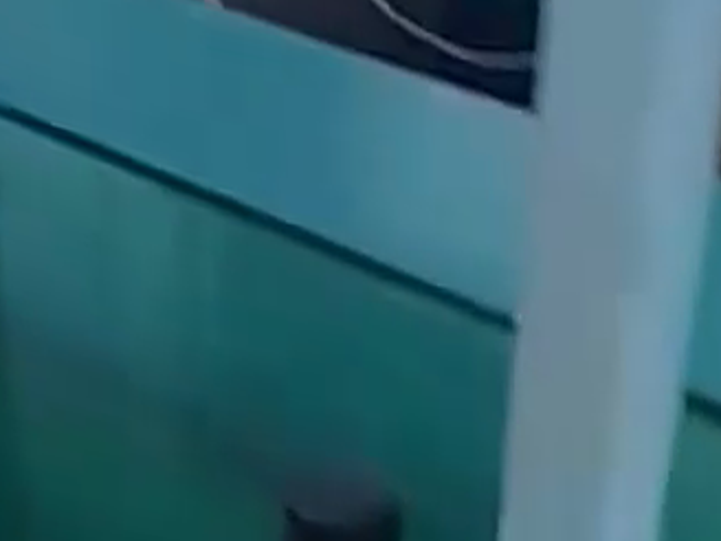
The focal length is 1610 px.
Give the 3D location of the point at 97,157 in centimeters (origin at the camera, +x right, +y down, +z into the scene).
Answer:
(-23.6, -10.1, 152.2)

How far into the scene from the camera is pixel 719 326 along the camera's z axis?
1541 millimetres

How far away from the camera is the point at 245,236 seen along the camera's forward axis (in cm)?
143.8

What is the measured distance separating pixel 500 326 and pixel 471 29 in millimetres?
1132

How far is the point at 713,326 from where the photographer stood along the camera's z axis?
1548 millimetres

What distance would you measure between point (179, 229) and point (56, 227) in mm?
185

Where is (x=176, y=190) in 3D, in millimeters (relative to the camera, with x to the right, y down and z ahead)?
(-160, -69, 1467)

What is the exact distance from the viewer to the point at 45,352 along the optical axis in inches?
58.30

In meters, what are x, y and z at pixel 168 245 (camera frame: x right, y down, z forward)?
(-0.174, -0.022, 1.522)

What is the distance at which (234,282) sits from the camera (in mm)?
1482

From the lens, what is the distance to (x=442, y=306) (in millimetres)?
1281

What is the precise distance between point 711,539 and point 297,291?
444mm

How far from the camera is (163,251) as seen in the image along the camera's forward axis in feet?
5.024

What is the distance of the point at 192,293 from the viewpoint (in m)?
1.533

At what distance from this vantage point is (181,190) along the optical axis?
1464 mm

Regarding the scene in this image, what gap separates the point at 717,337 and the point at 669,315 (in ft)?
0.174
